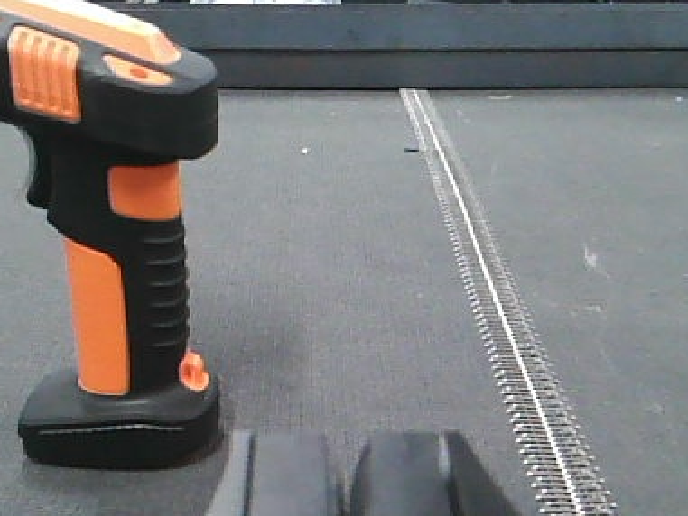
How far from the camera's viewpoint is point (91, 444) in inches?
14.06

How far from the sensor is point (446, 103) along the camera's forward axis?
88.4 centimetres

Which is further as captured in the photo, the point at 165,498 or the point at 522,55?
the point at 522,55

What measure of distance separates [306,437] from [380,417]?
291 millimetres

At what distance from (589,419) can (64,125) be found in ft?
0.826

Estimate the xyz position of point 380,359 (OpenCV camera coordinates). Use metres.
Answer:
(0.018, 0.051, 0.443)

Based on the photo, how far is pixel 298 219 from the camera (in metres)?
0.614

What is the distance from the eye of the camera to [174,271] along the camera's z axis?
344mm

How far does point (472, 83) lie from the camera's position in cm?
93.9

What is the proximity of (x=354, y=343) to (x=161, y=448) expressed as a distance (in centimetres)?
13.0

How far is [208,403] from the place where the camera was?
0.369 metres

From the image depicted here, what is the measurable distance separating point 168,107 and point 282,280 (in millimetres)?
240

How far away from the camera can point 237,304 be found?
1.635ft

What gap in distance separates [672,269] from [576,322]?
0.314ft

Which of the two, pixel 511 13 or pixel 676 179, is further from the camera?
pixel 511 13

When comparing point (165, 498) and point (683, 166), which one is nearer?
point (165, 498)

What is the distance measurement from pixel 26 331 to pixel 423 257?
0.234 meters

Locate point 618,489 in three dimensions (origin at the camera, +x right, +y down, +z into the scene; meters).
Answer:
(0.107, 0.091, 0.352)

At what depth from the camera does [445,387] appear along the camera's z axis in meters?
0.421

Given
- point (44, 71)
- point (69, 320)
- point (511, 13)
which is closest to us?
point (44, 71)

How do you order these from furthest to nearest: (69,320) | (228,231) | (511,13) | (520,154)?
(511,13) > (520,154) > (228,231) > (69,320)

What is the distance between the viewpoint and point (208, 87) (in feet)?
1.013

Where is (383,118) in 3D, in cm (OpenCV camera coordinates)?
(3.7, -13.1, 83.6)
